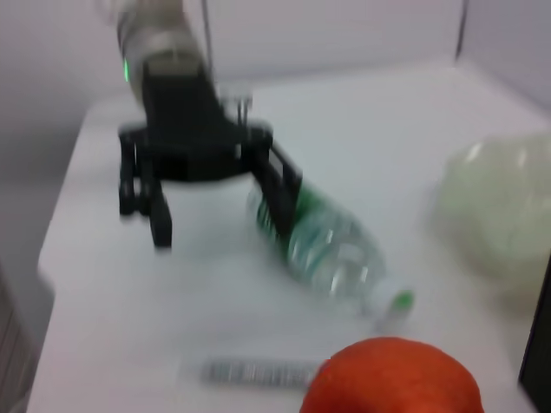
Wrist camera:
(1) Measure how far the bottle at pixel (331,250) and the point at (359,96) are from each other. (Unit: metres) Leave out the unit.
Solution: 0.448
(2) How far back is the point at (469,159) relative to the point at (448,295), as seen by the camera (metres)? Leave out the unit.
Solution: 0.080
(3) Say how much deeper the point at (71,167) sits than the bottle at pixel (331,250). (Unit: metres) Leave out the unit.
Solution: 0.254
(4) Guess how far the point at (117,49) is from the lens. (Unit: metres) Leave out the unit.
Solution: 0.790
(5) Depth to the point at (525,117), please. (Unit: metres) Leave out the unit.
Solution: 0.684
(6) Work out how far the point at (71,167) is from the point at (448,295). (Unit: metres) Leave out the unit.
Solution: 0.462
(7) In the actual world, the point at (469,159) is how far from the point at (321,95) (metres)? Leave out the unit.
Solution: 0.349
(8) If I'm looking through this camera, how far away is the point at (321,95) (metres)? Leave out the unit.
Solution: 0.795
